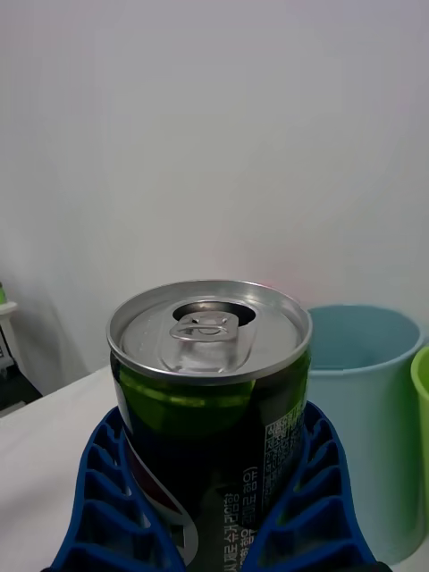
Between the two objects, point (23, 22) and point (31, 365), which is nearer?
point (23, 22)

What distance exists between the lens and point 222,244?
0.579 metres

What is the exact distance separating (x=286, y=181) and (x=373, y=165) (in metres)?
0.112

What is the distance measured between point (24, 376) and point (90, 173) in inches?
80.08

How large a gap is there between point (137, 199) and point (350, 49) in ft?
1.584

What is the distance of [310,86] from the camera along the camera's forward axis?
1.280ft

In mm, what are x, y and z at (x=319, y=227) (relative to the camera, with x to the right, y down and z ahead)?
(135, -76, 435)

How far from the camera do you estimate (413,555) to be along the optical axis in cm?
34.6

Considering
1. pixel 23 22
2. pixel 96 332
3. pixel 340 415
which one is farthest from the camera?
pixel 96 332

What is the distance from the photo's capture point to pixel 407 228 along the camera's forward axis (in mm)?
360

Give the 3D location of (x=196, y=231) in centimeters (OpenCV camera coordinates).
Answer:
(-2.6, -10.1, 61.8)

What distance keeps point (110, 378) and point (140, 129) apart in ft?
1.912

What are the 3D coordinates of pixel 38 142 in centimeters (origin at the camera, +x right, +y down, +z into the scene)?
(-51.0, -43.4, 103.1)

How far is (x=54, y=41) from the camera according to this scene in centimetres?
79.1

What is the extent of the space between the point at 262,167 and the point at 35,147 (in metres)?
0.883

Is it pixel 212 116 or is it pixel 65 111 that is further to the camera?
pixel 65 111

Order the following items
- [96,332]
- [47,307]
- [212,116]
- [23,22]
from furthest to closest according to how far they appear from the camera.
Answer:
[47,307], [96,332], [23,22], [212,116]

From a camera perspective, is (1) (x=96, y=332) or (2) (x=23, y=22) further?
(1) (x=96, y=332)

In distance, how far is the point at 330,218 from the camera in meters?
0.421

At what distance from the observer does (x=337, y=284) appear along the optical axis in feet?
1.450

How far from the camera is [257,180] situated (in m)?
0.484

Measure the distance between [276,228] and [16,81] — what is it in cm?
99.4

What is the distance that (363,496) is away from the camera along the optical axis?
31.8 centimetres
